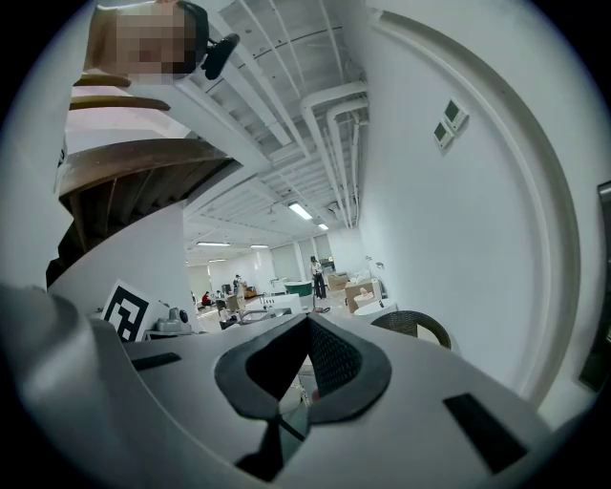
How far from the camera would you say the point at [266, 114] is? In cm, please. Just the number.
90.6
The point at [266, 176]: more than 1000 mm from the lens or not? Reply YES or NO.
YES
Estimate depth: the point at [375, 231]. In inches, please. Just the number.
97.7
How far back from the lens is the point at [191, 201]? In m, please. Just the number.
1.822
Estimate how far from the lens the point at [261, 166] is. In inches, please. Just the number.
62.6
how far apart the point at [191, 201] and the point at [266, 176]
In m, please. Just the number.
1.275
